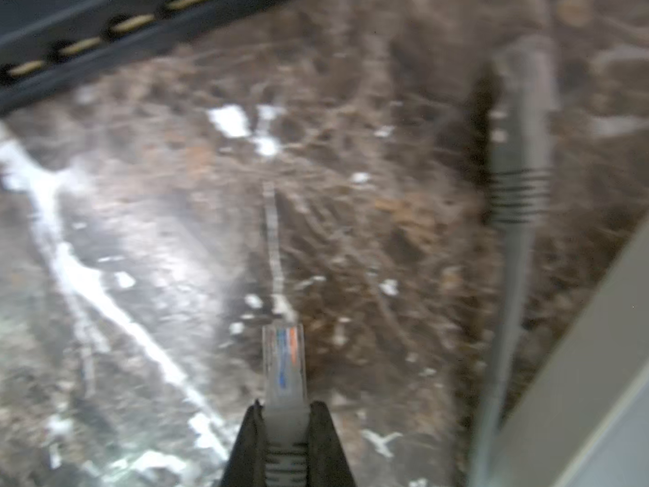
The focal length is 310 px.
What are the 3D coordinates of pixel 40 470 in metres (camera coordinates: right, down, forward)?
(-0.107, 0.080, 0.101)

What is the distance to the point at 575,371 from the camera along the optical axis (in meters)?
0.101

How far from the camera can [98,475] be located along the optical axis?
0.341 ft

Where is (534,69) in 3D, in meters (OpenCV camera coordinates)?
(0.057, -0.045, 0.092)

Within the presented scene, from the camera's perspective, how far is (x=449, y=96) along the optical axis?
0.091 metres

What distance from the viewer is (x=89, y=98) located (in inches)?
3.18

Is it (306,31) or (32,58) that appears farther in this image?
(306,31)

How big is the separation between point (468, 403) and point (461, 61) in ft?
0.332

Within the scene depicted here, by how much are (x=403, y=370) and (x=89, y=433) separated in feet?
0.373

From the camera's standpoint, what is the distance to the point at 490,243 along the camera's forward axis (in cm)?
10.0

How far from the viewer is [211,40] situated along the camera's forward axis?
0.082 m

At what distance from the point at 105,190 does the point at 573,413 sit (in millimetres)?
151

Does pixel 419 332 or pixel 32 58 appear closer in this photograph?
pixel 32 58

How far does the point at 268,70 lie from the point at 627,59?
9.8cm

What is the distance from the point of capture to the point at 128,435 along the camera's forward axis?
0.102m

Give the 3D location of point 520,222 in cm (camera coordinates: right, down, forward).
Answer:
(5.8, -0.6, 10.0)

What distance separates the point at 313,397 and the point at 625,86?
0.411 feet

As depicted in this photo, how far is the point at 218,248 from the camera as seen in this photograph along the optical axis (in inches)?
3.64

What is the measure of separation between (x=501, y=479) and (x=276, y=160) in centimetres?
12.0

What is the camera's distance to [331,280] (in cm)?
9.8

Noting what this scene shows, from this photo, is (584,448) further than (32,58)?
Yes

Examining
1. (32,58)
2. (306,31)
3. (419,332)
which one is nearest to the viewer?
(32,58)

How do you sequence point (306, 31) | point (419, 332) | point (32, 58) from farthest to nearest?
point (419, 332), point (306, 31), point (32, 58)
